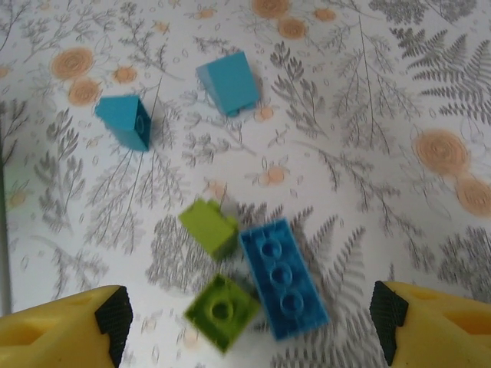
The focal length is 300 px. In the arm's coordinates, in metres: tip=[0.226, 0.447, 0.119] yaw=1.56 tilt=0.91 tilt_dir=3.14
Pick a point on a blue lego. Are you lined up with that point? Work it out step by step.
Blue lego: pixel (288, 295)
Going straight down, the gripper lands at: (252, 313)
Error right in the picture ~ 0.021 m
Error up in the picture ~ 0.009 m
Picture right, in the arm's axes = (cos(yaw), sin(yaw)) = (cos(1.56), sin(1.56)) = (0.011, 1.000)
Picture up, in the arm's axes = (-sin(yaw), cos(yaw)) = (-1.000, 0.011)
Move = error right * picture right + error up * picture up = 0.021 * (0.011, 1.000) + 0.009 * (-1.000, 0.011) = (-0.009, 0.021) m
New position = tip + move = (0.226, 0.447) + (-0.009, 0.021) = (0.217, 0.468) m
Length of the move = sqrt((-0.009)**2 + 0.021**2) = 0.023 m
Lined up (within 0.02 m)? 0.023 >= 0.02, so no
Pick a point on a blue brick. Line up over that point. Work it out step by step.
Blue brick: pixel (123, 114)
Going straight down, the gripper lands at: (252, 313)
Error right in the picture ~ -0.089 m
Error up in the picture ~ 0.132 m
Picture right, in the arm's axes = (cos(yaw), sin(yaw)) = (cos(1.56), sin(1.56)) = (0.011, 1.000)
Picture up, in the arm's axes = (-sin(yaw), cos(yaw)) = (-1.000, 0.011)
Move = error right * picture right + error up * picture up = -0.089 * (0.011, 1.000) + 0.132 * (-1.000, 0.011) = (-0.133, -0.088) m
New position = tip + move = (0.226, 0.447) + (-0.133, -0.088) = (0.093, 0.359) m
Length of the move = sqrt((-0.133)**2 + (-0.088)**2) = 0.159 m
Lined up already (within 0.02 m)? 0.159 >= 0.02, so no
